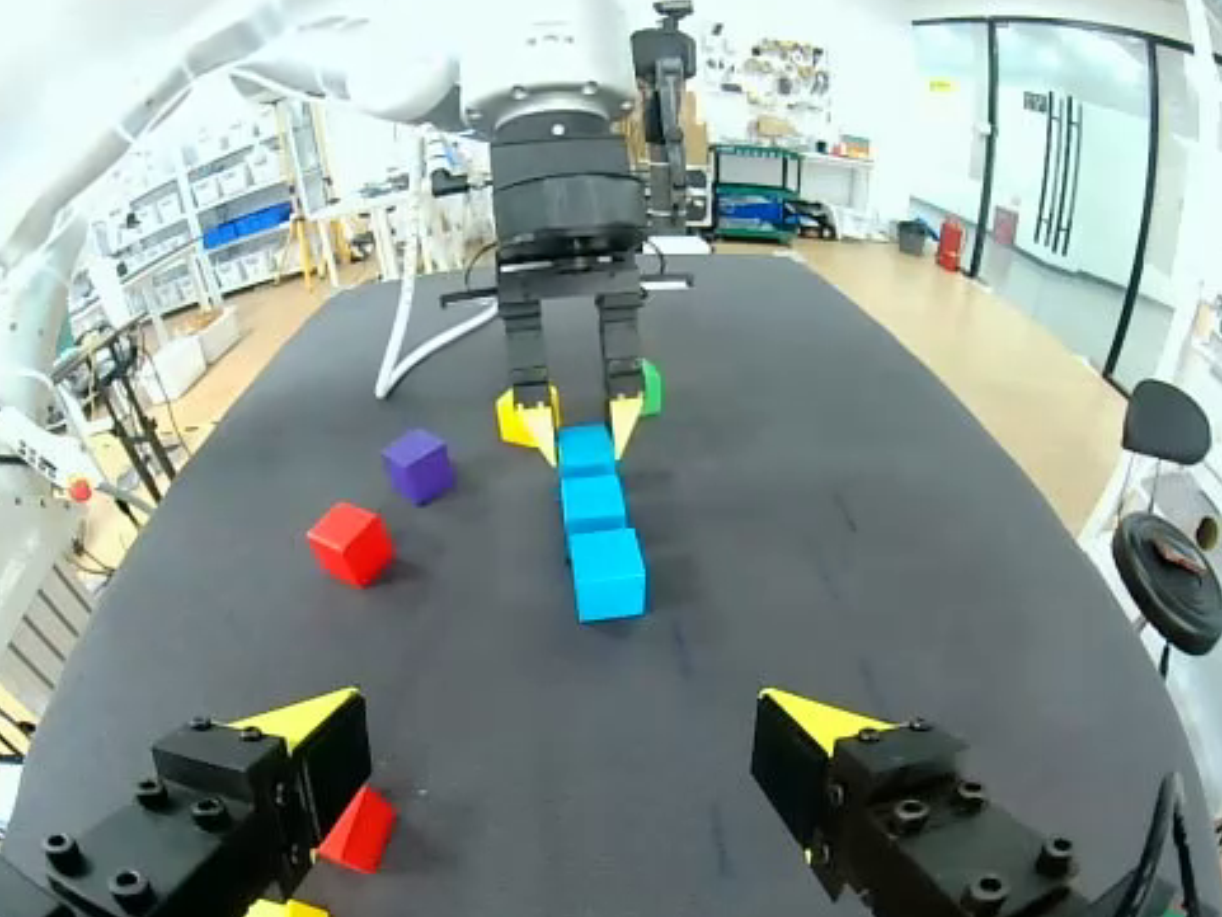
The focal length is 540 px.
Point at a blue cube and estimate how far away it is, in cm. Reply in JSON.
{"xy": [605, 560], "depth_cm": 23.5}
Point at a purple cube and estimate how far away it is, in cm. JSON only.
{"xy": [415, 463], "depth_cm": 29.9}
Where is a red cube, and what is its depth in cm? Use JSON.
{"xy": [351, 547], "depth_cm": 25.2}
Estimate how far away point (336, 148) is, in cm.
315.7
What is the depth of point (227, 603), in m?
0.26
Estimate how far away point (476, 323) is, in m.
0.51
